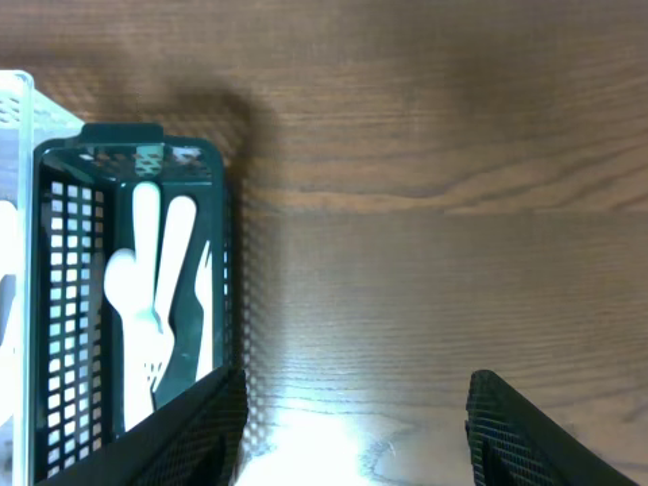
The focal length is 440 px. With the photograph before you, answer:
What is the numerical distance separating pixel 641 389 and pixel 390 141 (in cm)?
30.1

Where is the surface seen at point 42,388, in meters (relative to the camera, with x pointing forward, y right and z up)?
(0.299, -0.184, -0.095)

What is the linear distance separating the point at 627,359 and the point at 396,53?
1.081ft

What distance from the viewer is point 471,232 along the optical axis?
366mm

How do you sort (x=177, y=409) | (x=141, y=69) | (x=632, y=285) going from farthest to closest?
(x=141, y=69) → (x=632, y=285) → (x=177, y=409)

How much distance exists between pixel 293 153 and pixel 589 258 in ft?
0.883

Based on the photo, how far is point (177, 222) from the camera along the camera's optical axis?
0.367 metres

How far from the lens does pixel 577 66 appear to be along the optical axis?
36.5cm

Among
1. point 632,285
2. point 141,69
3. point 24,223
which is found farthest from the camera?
point 141,69

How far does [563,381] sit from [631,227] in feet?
0.474

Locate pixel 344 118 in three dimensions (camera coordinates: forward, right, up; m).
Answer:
(0.376, 0.019, 0.107)

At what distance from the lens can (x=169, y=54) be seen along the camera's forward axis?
0.388m

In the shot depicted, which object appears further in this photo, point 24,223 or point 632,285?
point 632,285

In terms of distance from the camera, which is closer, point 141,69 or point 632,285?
point 632,285

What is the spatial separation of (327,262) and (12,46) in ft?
1.090

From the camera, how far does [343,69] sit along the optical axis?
0.378m

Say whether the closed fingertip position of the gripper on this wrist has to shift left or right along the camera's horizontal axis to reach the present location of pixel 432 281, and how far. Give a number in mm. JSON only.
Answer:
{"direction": "right", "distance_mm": 86}

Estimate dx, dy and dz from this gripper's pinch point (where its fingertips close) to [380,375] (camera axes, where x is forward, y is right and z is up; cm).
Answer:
(27.3, 4.2, -7.8)

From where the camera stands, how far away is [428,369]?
14.37 inches

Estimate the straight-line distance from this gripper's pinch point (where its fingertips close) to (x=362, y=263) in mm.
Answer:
278

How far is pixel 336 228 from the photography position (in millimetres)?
374

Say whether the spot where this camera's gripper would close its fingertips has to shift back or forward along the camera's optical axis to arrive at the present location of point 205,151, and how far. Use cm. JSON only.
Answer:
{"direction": "forward", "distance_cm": 20.2}

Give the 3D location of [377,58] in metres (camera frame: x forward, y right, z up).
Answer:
(0.376, 0.047, 0.160)

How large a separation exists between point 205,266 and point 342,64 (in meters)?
0.208

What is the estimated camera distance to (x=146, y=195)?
14.55 inches

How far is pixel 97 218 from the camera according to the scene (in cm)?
36.0

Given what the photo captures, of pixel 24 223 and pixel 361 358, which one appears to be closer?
pixel 24 223
